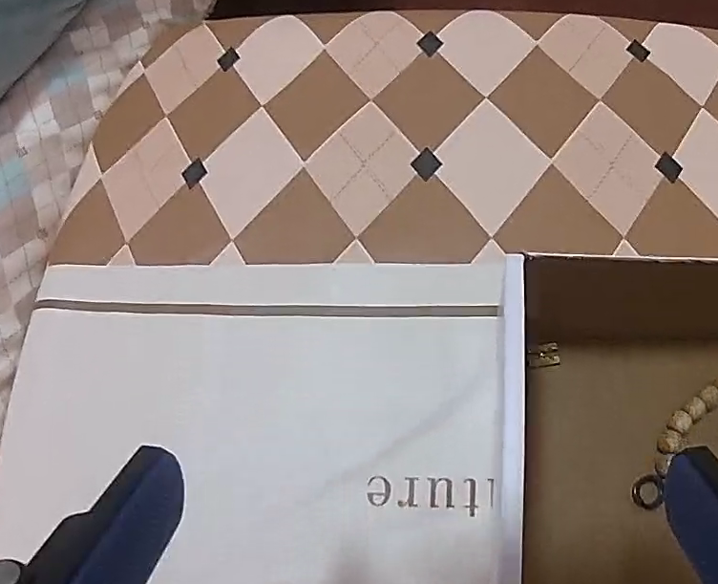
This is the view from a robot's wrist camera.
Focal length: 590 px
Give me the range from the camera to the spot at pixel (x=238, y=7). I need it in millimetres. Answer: Approximately 1042 mm
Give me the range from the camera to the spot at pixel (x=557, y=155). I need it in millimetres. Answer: Approximately 266 mm
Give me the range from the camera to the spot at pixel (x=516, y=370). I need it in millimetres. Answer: Approximately 157 mm
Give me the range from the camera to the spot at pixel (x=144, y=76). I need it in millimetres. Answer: Approximately 339 mm
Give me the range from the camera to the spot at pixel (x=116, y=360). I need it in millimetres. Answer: Approximately 259 mm
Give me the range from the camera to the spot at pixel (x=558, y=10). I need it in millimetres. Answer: Approximately 921 mm
